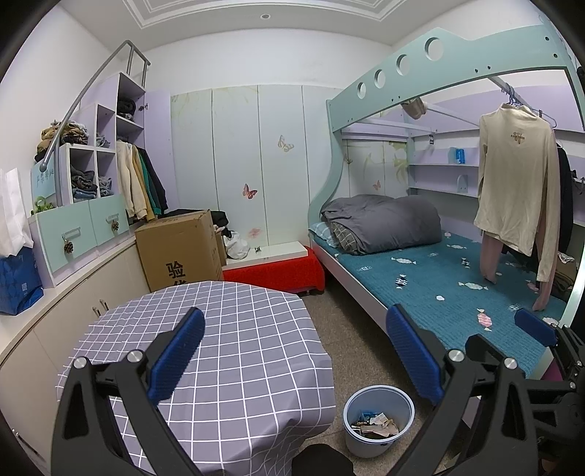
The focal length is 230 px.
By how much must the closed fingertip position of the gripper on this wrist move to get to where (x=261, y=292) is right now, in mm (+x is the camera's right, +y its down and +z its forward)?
(-82, 87, 428)

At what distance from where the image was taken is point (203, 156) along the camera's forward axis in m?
1.697

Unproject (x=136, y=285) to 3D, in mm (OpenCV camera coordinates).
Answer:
(-909, 236, 1049)

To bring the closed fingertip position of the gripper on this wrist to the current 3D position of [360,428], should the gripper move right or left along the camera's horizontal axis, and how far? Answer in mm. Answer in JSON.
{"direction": "right", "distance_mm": 259}

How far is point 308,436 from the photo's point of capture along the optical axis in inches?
10.54

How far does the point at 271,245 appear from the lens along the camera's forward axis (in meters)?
2.030

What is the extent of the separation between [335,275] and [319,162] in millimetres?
1023

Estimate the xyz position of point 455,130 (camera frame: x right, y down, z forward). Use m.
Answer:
(1.385, -0.984, 1.378)

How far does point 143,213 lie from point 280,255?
3.542ft

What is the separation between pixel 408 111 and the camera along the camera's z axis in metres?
0.966

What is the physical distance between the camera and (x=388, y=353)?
1122 mm

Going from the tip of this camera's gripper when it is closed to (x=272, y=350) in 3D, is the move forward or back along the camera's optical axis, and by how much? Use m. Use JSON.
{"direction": "forward", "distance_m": 0.230}

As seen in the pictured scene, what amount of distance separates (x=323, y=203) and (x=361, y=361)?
137.3 cm

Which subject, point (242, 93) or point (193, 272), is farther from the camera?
point (242, 93)

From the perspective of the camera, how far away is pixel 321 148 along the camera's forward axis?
189.2 centimetres

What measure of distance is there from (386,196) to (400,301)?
148.0cm

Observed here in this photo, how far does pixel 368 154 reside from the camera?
6.526 feet

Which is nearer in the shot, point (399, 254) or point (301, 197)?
point (399, 254)

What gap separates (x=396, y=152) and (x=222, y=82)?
6.039 feet

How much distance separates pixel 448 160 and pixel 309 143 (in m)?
1.242

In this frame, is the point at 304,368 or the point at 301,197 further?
the point at 301,197

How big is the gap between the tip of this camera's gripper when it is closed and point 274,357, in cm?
26.6

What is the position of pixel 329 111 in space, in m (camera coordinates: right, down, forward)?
(0.318, -1.215, 1.782)

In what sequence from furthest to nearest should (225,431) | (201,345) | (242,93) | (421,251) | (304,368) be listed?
1. (242,93)
2. (421,251)
3. (201,345)
4. (304,368)
5. (225,431)

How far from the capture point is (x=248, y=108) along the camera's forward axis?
166.6cm

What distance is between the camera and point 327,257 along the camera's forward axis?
1.691m

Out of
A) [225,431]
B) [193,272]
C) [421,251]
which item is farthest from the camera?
[421,251]
